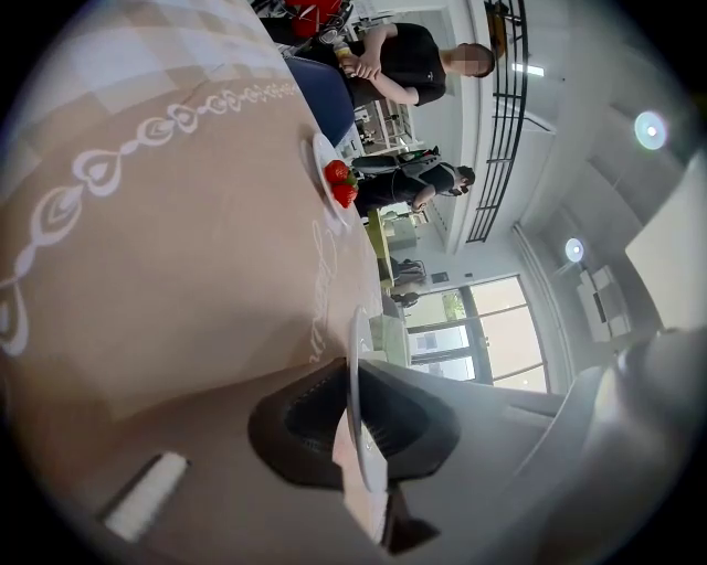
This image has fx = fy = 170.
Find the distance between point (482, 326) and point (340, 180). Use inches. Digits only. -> 181.6
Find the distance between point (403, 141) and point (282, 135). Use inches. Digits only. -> 126.3
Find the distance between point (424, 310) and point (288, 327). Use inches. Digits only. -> 175.9
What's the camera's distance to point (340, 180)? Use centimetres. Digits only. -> 20.6
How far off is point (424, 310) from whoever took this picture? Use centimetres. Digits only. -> 408.5
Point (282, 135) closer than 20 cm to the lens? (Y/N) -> Y.
